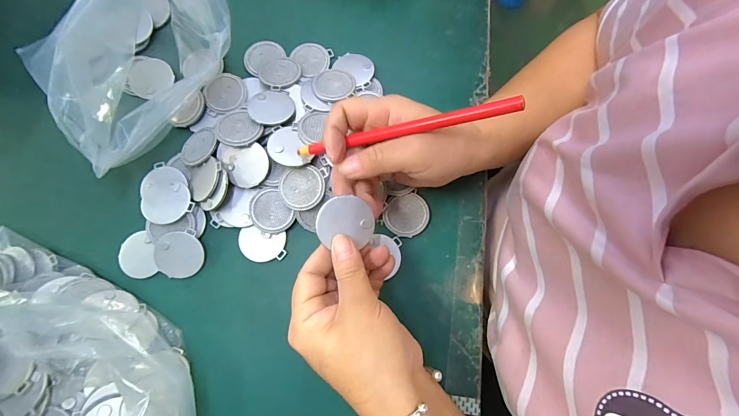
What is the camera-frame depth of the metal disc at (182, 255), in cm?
28.3
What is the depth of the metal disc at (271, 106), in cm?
29.3
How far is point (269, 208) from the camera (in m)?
0.28
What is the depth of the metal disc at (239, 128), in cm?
28.3
